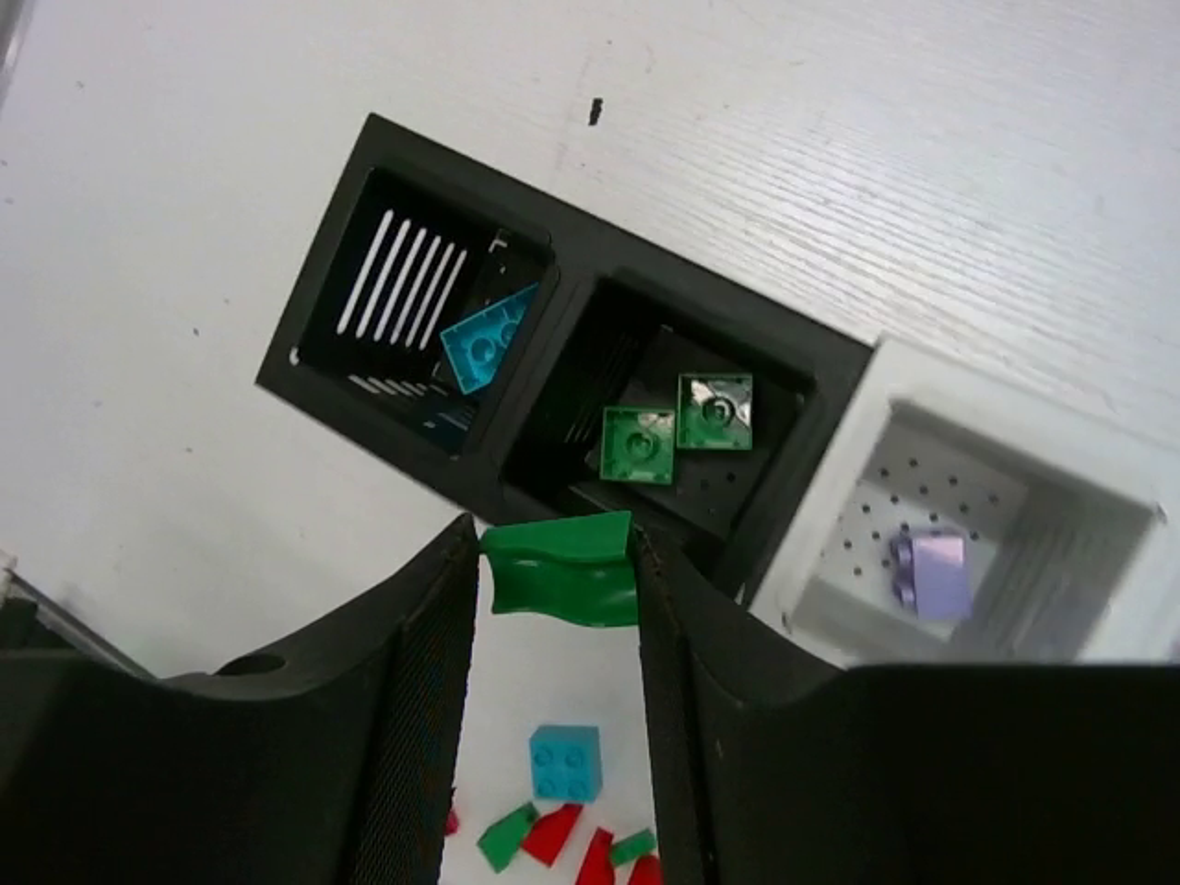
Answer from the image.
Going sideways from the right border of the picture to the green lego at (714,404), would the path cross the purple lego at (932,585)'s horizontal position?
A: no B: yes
B: yes
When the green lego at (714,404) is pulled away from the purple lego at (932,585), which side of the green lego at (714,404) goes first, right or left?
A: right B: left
B: left
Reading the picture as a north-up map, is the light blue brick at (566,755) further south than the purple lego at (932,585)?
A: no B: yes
B: yes
